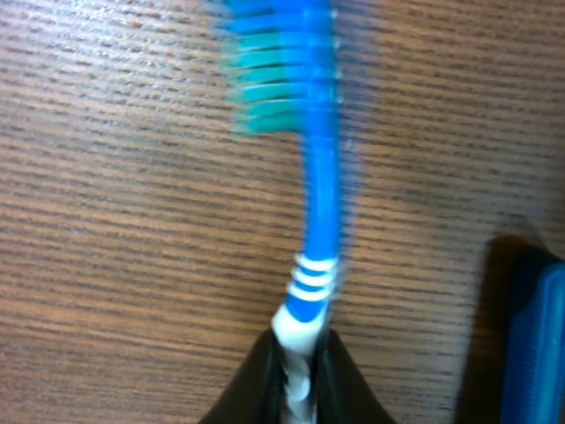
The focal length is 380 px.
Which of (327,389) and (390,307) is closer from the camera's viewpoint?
(327,389)

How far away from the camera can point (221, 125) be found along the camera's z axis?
85mm

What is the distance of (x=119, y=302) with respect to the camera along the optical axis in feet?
0.329

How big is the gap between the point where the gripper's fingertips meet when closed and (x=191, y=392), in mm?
37

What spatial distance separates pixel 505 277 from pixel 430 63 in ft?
0.179

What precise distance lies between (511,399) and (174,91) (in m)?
0.108

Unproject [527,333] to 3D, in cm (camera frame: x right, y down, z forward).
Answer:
(5.6, 2.8, 8.3)

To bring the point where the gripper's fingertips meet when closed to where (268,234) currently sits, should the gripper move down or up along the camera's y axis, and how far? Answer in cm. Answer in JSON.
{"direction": "up", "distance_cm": 2.8}

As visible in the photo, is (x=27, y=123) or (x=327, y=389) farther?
(x=27, y=123)

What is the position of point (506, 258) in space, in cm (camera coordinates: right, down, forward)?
(5.4, 1.1, 8.9)

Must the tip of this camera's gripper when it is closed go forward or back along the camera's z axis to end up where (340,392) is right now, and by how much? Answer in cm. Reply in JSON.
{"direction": "back", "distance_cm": 3.3}

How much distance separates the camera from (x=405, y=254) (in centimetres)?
9.2

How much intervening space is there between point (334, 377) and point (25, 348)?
0.088 meters

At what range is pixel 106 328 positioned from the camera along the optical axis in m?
0.103

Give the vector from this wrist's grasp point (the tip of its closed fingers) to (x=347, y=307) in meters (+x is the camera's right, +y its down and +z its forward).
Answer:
(0.012, -0.009, 0.002)

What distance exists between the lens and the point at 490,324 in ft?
0.311

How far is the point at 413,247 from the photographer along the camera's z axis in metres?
0.091

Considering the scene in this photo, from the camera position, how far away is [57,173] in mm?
91

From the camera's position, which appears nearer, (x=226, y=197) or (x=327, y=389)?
(x=327, y=389)

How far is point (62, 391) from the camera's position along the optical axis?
0.111m

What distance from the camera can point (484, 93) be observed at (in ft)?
0.260

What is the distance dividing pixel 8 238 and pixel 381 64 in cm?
9.7

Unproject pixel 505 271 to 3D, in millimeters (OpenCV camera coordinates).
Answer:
(55, 15, 90)

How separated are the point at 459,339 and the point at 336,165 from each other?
5.8cm

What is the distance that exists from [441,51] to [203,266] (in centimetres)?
7.3
